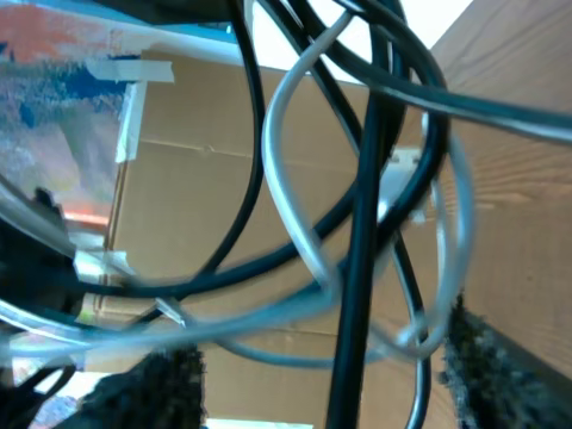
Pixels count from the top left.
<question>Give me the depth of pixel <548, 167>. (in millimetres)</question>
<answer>380mm</answer>
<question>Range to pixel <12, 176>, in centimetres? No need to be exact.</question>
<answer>85cm</answer>
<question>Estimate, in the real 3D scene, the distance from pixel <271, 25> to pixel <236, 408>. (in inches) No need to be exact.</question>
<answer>32in</answer>
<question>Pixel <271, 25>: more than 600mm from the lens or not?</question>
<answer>Yes</answer>
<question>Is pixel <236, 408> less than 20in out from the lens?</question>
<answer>No</answer>
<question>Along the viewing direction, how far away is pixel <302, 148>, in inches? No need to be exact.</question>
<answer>36in</answer>
